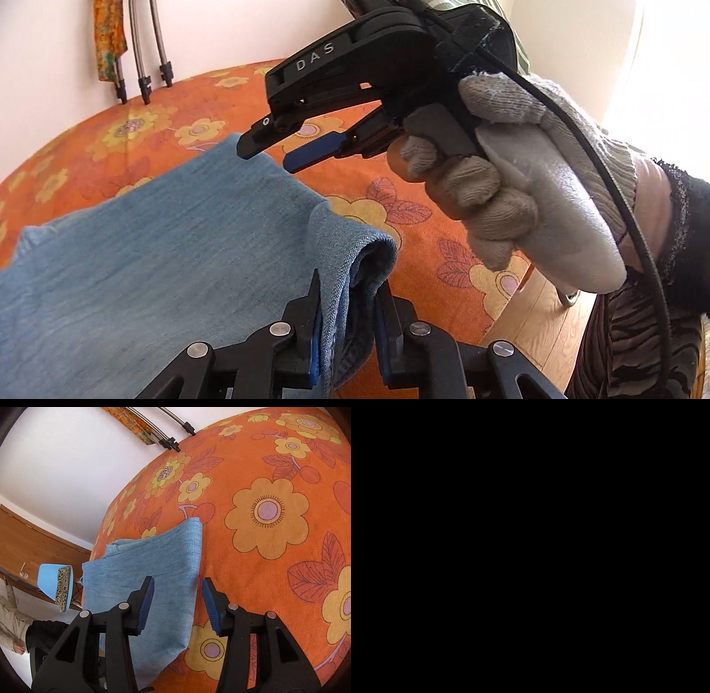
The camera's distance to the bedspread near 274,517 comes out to 113 millimetres.
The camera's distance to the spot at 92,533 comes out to 1331 millimetres.
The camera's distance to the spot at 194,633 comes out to 126 millimetres.
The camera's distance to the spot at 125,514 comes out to 414 millimetres.
